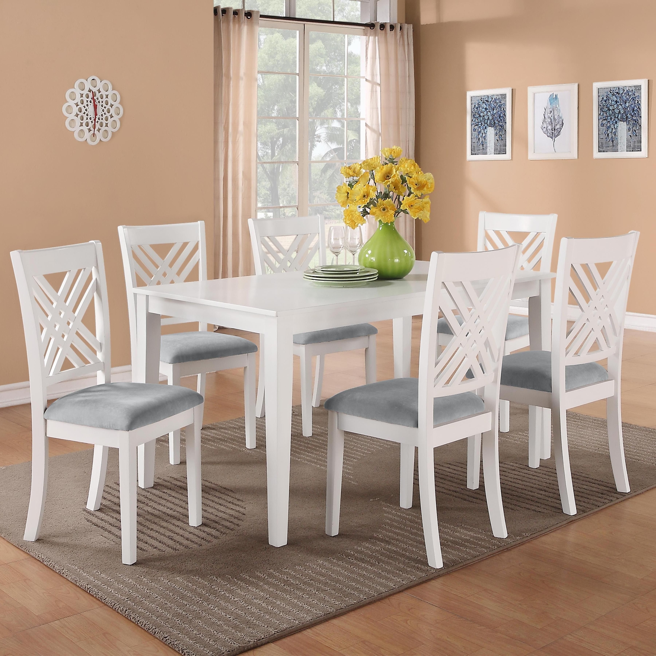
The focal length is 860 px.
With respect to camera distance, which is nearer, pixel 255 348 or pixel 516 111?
pixel 255 348

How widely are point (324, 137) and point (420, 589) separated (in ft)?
17.1

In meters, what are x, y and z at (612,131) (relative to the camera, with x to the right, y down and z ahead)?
(2.09, -1.45, 6.29)

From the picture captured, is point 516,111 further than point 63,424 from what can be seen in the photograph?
Yes

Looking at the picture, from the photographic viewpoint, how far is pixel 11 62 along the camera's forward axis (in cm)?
418

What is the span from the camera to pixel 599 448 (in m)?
3.66

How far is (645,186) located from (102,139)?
3842 mm

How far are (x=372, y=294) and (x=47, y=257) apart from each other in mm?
1051

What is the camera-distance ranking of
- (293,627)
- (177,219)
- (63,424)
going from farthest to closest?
1. (177,219)
2. (63,424)
3. (293,627)

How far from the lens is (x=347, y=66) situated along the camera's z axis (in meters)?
7.16

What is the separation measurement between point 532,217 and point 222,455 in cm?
180

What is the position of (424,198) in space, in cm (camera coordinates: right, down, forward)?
(36, -48, 314)

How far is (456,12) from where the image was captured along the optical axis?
7176 millimetres

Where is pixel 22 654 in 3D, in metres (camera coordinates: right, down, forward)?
(-0.74, 0.79, 2.06)

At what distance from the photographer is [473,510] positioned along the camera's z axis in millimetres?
2990

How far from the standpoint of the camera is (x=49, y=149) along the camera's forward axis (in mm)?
4375

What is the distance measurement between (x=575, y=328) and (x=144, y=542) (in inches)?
63.0

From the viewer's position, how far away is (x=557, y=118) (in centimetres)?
659

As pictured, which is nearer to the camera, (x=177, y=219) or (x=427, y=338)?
(x=427, y=338)

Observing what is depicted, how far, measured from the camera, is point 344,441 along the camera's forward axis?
3.53m

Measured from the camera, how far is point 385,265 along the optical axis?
320 cm

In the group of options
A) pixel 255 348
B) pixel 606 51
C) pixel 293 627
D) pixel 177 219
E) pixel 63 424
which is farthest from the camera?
pixel 606 51

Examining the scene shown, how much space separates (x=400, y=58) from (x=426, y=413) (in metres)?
5.44
